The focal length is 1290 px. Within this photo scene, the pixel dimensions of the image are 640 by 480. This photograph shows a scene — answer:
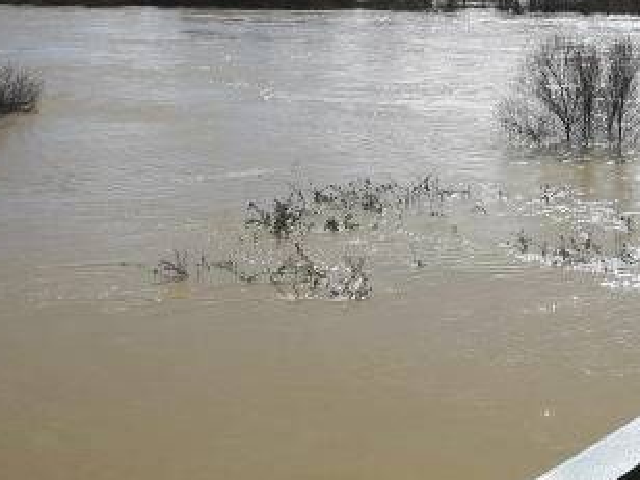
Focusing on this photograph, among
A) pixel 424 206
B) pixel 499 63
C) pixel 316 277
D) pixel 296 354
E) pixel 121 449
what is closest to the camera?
pixel 121 449

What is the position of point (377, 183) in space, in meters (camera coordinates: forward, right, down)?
(19.31, 0.85, -0.83)

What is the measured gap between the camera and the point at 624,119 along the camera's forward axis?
78.0 feet

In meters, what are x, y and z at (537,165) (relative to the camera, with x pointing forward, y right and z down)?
(21.10, 3.57, -1.23)

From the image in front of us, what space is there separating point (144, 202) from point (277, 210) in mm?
2802

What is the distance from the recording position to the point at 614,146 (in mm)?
22728

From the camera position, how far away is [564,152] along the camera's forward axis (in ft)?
73.0

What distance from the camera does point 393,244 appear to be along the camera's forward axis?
50.1ft

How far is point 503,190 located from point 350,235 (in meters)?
3.81

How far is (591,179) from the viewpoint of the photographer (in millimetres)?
19558

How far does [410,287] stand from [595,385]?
11.3 ft

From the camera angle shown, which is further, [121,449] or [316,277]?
[316,277]

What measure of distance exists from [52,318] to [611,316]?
5347 millimetres

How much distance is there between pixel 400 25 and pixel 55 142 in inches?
1789

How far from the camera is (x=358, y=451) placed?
9.24 meters

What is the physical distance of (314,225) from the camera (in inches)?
642

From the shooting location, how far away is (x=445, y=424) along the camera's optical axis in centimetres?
963

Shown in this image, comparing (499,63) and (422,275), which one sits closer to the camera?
(422,275)

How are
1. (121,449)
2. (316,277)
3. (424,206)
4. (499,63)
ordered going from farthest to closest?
(499,63), (424,206), (316,277), (121,449)

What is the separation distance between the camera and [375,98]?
32.2 m

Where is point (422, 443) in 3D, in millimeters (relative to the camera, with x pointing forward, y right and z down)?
(9295, 738, 1459)

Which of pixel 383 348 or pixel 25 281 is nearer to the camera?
pixel 383 348

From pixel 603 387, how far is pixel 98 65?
1416 inches
